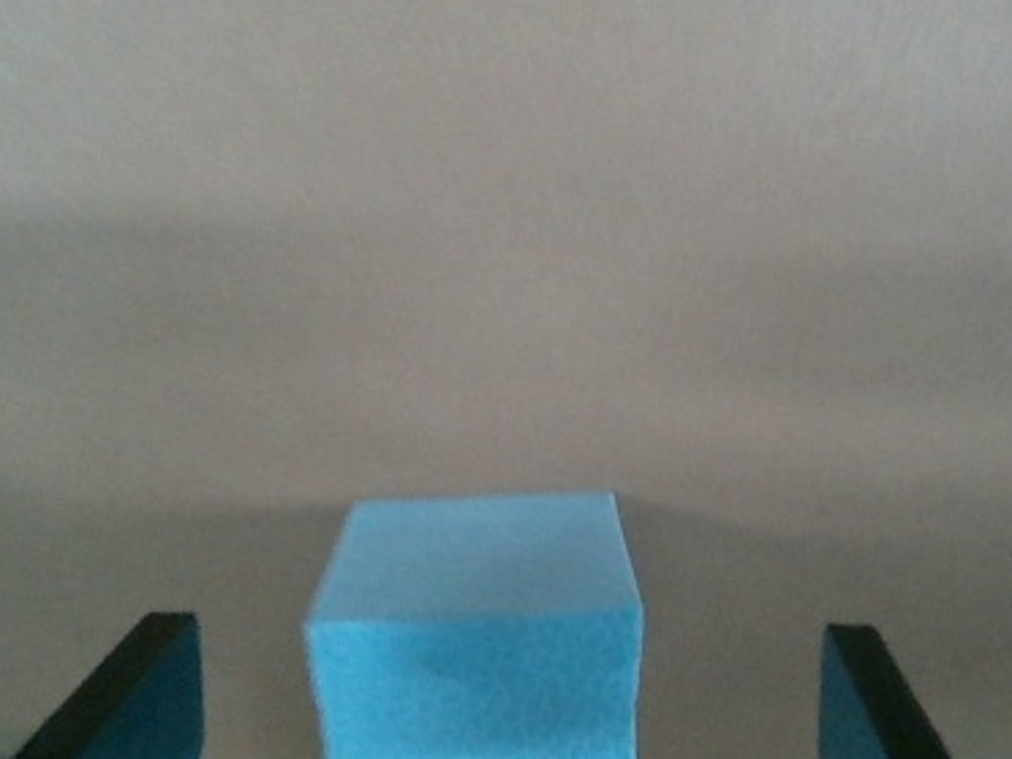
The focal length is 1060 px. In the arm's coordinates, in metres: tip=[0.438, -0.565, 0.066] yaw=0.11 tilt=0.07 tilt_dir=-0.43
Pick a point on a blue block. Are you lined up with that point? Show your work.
Blue block: pixel (477, 708)
Spot straight below the gripper: (513, 642)
Error right in the picture: about -0.006 m
Error up in the picture: about -0.012 m
Picture right, in the arm's axes = (cos(yaw), sin(yaw)) = (cos(0.11), sin(0.11)) = (0.994, 0.110)
Picture up, in the arm's axes = (-sin(yaw), cos(yaw)) = (-0.110, 0.994)
Move = error right * picture right + error up * picture up = -0.006 * (0.994, 0.110) + (-0.012) * (-0.110, 0.994) = (-0.005, -0.013) m
Goal = tip + move = (0.438, -0.565) + (-0.005, -0.013) = (0.433, -0.578) m
Length of the move = sqrt((-0.005)^2 + (-0.013)^2) = 0.014 m
Lined up (within 0.02 m)? 0.014 < 0.02, so yes
